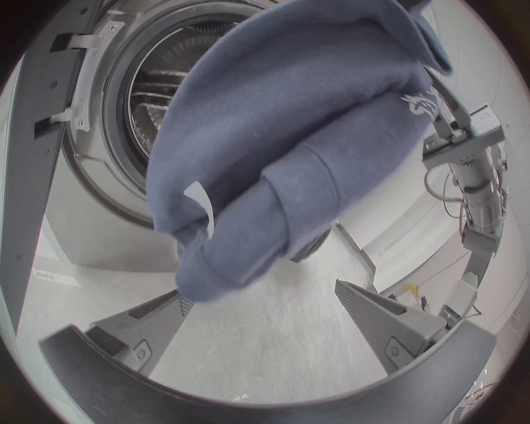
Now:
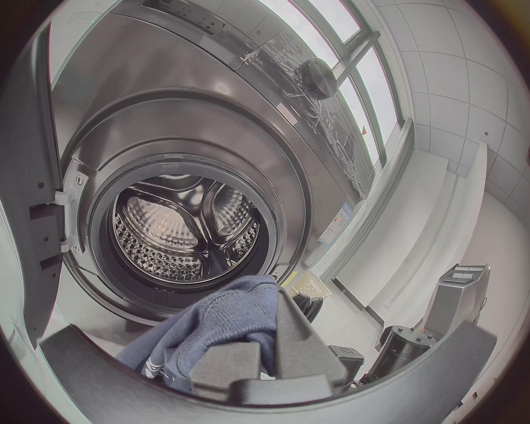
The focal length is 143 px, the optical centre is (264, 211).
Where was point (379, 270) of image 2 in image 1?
[379, 217]
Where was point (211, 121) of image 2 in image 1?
out of view
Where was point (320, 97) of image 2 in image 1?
out of view
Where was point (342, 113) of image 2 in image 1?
out of view
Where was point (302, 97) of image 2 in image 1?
out of view
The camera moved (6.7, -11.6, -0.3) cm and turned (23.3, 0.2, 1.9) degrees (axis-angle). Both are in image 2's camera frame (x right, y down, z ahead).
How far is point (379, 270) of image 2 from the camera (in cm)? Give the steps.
Match in image 1: (379, 217)
Lens distortion: too large to triangulate
Depth by eye ≈ 157.1 cm
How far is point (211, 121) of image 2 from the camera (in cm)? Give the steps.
Match in image 1: out of view, so can't triangulate
Depth by eye ≈ 13.6 cm
